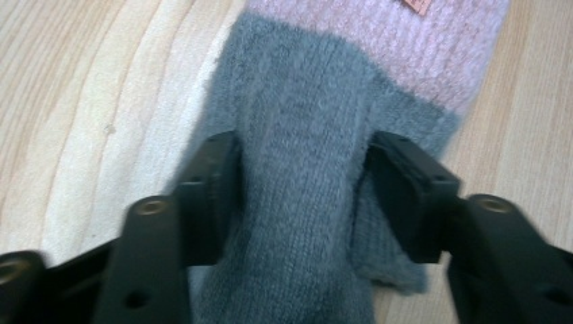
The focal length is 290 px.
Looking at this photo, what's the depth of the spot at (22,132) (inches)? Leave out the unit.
4.6
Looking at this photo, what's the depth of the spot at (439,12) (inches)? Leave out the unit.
4.3
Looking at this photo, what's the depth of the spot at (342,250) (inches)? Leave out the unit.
3.6
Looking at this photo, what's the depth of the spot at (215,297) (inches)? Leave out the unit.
3.6
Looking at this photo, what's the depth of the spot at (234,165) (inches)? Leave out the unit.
3.5
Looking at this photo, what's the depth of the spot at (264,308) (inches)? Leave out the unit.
3.4
